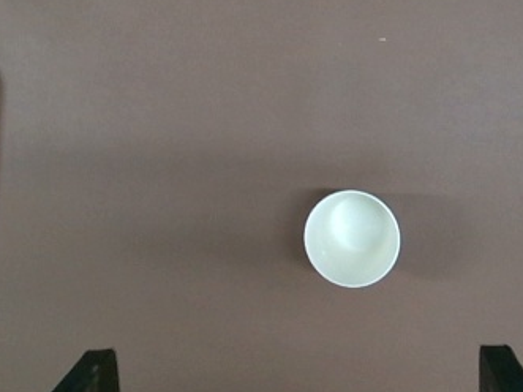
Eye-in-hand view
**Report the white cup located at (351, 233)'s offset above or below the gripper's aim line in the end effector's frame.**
Move the gripper 7.0 centimetres down.

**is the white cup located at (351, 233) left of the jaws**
No.

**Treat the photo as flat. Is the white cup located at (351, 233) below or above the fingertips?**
The white cup located at (351, 233) appears above the fingertips in the photo.

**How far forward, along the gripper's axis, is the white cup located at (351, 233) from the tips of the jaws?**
Roughly 36.4 centimetres ahead of the tips.

